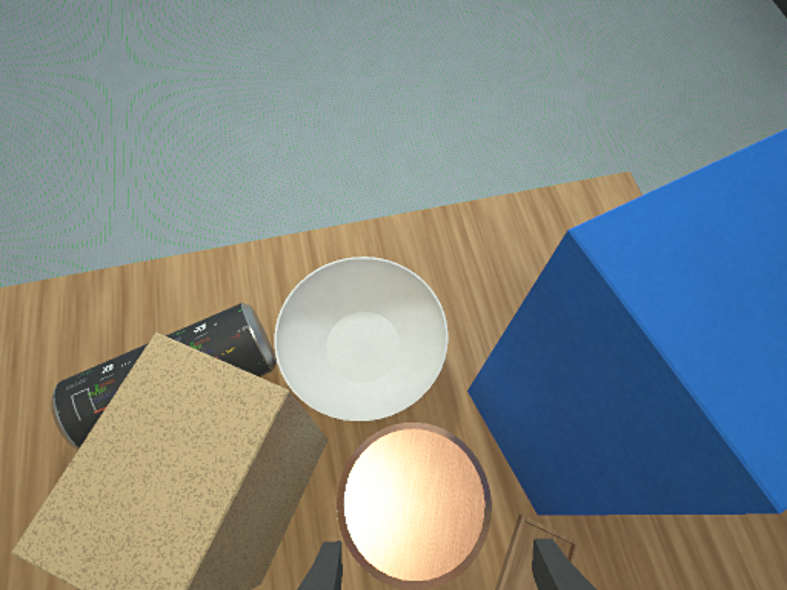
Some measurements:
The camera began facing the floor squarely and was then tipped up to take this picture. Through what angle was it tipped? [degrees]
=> 24
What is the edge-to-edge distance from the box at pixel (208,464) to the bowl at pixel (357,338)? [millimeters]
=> 11
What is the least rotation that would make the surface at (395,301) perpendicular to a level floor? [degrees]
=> 56
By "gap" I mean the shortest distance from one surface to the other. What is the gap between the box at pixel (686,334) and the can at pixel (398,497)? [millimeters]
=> 38
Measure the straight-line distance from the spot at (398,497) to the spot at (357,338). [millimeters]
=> 160
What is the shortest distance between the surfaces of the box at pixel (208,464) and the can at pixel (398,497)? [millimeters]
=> 30
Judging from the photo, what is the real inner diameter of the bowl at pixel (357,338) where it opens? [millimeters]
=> 119
